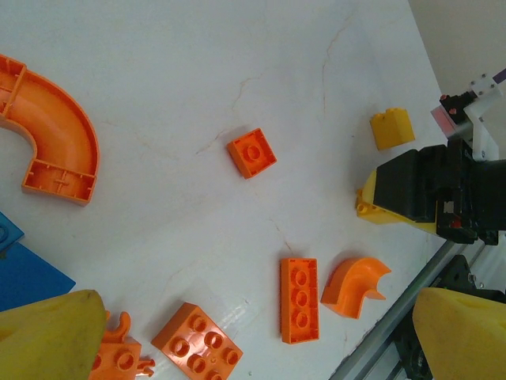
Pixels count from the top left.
### If the arms must not cross, with one working from the image's left and the other from its right, which object goes to the right arm, the blue lego at (27, 276) or the four-stud block at (253, 153)?
the four-stud block

### If someone pokes the right side of the blue lego at (27, 276) from the camera's perspective, does it slide farther or closer with respect to the four-stud block at (253, 153)?
farther

